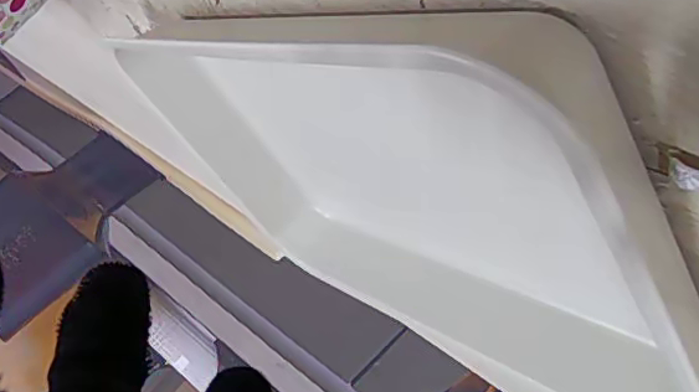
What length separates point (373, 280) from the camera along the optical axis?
1.453 feet

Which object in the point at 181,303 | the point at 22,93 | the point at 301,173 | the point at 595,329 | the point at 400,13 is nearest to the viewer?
the point at 400,13

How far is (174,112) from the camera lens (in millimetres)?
407

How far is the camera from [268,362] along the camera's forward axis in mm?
589

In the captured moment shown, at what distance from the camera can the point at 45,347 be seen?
2.037 feet

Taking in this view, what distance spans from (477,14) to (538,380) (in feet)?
0.670

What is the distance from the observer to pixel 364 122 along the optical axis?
0.338 m

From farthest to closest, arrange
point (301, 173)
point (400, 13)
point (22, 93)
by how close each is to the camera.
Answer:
point (22, 93), point (301, 173), point (400, 13)

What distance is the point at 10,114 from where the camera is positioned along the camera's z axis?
806 mm

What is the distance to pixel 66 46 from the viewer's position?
2.063 feet

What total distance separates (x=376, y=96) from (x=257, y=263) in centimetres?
36.8

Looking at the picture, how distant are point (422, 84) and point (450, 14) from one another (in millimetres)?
56

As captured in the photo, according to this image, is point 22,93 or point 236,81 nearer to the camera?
point 236,81

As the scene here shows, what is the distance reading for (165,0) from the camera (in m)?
0.383

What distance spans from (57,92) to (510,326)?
667mm

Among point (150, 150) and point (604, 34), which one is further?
point (150, 150)

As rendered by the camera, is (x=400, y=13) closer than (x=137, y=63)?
Yes

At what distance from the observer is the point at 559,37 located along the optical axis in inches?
7.92

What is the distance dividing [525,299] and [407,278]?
0.079 metres

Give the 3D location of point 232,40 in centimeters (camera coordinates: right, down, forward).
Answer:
(-4.9, -6.4, 27.8)

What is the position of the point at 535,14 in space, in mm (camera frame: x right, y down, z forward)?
(51, -51, 211)

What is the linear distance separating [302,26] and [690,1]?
0.129 metres

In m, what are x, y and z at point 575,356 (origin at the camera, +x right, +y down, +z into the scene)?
(0.101, 0.075, 0.343)
